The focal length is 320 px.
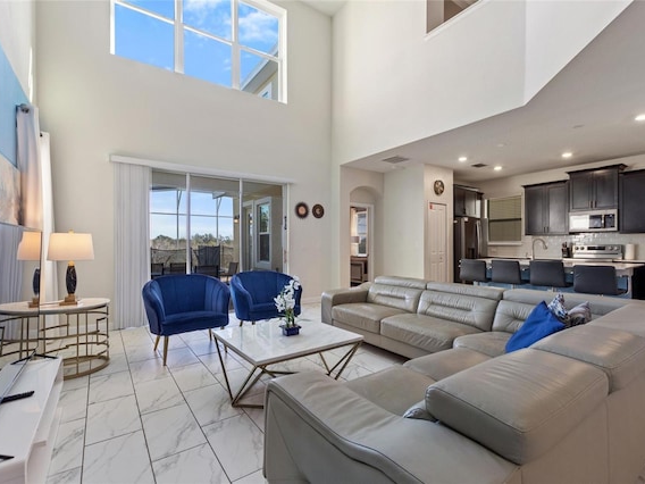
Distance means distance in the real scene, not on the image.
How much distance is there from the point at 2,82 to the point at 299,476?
3.57 m

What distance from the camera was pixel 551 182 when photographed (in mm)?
6210

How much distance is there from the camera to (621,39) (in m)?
2.46

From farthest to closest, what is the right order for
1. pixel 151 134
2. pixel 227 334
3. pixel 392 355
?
1. pixel 151 134
2. pixel 392 355
3. pixel 227 334

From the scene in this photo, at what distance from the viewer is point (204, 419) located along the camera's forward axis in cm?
219

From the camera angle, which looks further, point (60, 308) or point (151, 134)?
point (151, 134)

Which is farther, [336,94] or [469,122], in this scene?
[336,94]

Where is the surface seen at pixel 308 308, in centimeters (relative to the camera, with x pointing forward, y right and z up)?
(579, -25, -121)

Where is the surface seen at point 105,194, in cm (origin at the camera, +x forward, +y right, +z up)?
(448, -302, 66)

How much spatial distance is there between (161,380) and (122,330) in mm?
2107

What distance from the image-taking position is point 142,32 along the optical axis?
16.4 feet

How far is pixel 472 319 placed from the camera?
9.43ft

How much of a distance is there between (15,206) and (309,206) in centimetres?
433

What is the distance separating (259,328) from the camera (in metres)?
2.83

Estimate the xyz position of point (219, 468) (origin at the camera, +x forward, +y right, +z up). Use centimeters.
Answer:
(172, -55, -122)

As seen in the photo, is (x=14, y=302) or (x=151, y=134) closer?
(x=14, y=302)

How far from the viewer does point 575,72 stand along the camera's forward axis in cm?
292

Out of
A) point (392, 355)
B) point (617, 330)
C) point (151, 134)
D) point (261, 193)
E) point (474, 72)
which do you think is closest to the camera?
point (617, 330)

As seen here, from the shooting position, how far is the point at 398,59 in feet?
17.2

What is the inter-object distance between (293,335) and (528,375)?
6.32 feet

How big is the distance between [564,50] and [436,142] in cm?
214

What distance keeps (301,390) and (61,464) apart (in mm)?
1609

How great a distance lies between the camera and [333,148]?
6702 millimetres
